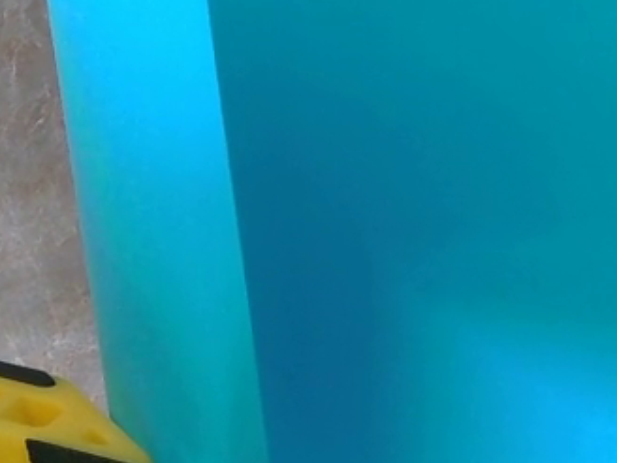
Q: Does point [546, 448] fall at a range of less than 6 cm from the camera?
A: no
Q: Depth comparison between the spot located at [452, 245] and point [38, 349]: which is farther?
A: Point [38, 349], by depth.
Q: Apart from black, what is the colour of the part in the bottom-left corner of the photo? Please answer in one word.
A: Yellow
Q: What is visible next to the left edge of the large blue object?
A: A mottled greyish-brown surface
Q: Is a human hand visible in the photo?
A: No, there is no human hand visible in the photo.
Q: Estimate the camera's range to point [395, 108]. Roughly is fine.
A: About 12 cm from the camera.
